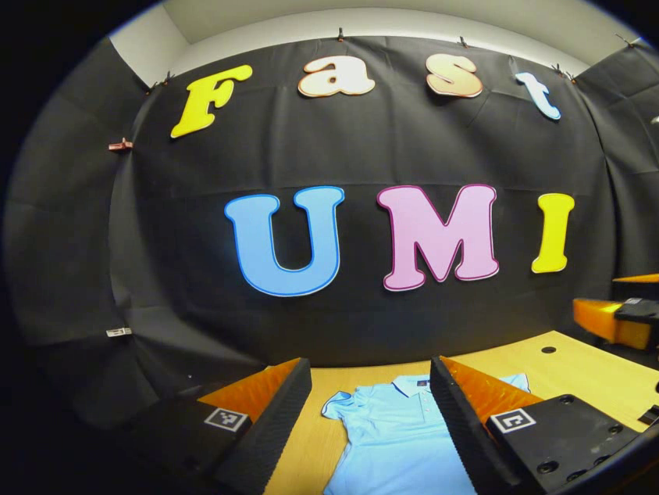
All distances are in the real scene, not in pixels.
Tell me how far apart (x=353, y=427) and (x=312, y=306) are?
0.391 meters

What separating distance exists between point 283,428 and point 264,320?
684 millimetres

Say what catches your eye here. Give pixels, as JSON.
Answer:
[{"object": "light blue polo shirt", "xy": [397, 446]}, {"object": "wooden table", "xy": [577, 368]}]

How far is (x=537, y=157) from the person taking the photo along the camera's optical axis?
596 millimetres

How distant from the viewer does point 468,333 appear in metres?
0.669

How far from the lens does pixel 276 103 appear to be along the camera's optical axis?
688 millimetres

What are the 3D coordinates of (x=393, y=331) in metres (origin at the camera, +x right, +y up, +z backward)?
(0.186, -0.290, -0.701)

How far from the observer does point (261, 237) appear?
0.678 meters

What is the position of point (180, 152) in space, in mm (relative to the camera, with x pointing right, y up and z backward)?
(-536, 363, -704)

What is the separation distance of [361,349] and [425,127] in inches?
32.27

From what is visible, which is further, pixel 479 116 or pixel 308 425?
pixel 479 116

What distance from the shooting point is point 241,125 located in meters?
0.694

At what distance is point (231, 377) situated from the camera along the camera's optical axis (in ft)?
2.415

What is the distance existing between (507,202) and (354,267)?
52.8 cm

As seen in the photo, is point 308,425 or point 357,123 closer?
point 308,425

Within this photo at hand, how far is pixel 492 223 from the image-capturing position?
61.9cm

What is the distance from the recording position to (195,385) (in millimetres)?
667
